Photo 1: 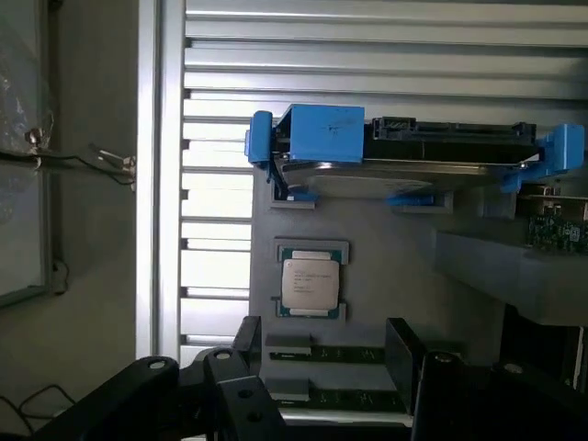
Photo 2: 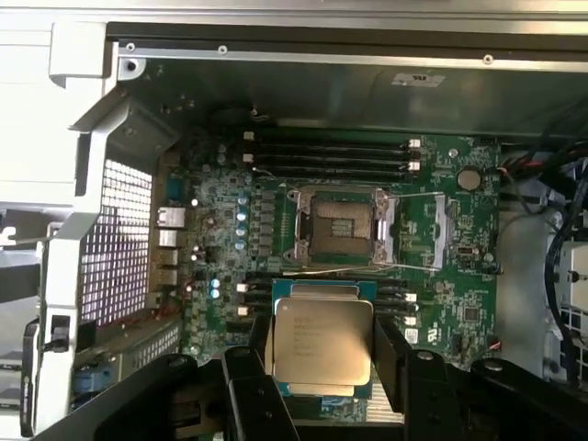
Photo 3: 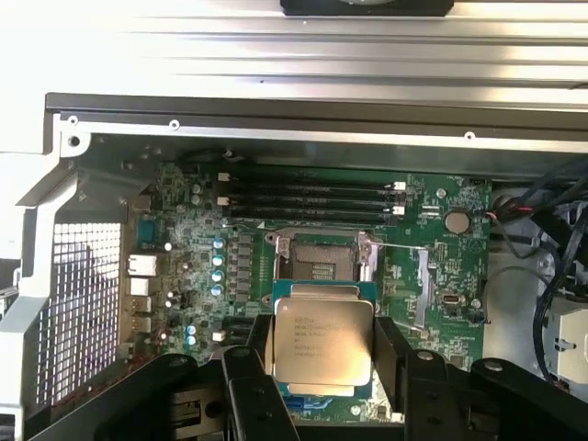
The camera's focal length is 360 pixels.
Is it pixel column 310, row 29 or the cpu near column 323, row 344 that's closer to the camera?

The cpu near column 323, row 344 is closest.

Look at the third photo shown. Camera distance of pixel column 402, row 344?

120 millimeters or so.

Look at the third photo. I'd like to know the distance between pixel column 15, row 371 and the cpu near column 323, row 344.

154 millimeters or so.

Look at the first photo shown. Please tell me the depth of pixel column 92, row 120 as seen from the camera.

Close to 1081 millimeters.

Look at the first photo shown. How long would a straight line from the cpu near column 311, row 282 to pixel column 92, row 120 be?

Somewhere around 1080 millimeters.

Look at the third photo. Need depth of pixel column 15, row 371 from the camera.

I'd estimate 176 millimeters.

